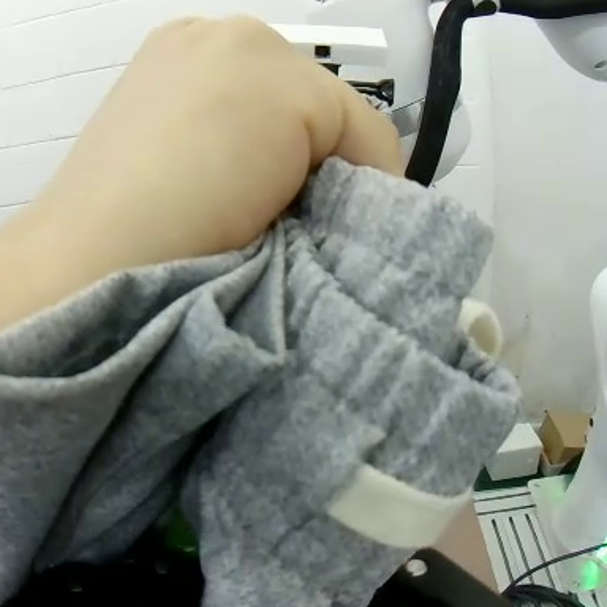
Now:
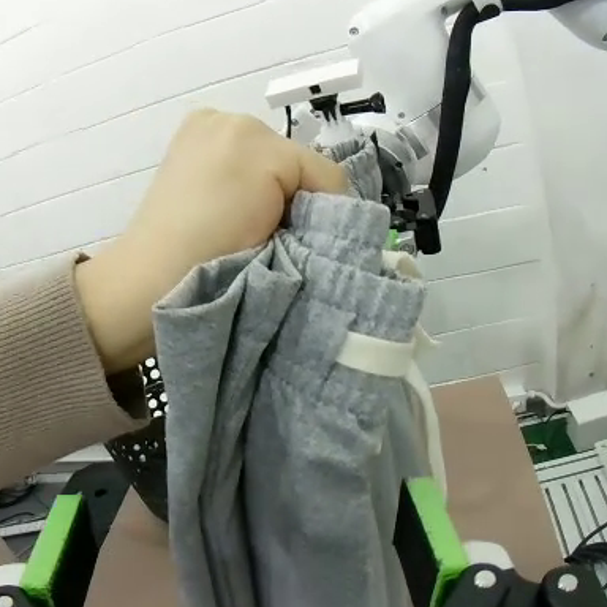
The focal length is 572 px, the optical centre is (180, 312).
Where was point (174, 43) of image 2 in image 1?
[135, 9]
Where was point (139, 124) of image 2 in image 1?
[85, 87]
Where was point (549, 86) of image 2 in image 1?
[513, 113]
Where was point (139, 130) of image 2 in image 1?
[84, 94]
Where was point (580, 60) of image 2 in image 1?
[550, 94]
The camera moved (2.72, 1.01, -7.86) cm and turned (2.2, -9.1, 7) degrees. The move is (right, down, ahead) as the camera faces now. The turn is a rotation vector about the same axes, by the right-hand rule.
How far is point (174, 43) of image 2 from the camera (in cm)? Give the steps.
In image 1: (135, 9)
Lens distortion: too large to triangulate
Depth by eye ≈ 168.3 cm
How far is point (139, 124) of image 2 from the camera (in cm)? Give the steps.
In image 1: (85, 87)
Lens distortion: too large to triangulate
Depth by eye ≈ 180.7 cm
